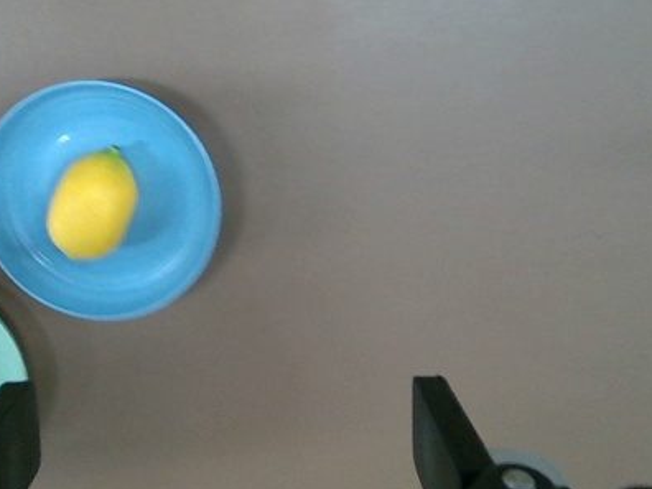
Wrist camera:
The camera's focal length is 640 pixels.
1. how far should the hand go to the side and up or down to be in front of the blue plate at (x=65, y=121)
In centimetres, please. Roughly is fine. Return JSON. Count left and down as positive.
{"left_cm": 15, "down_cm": -5}
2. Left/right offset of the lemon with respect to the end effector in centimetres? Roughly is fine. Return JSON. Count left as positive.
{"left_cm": 12}
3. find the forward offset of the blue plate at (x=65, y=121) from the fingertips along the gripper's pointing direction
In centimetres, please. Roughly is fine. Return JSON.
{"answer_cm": 37}
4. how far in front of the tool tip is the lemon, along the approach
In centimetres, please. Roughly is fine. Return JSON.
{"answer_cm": 32}
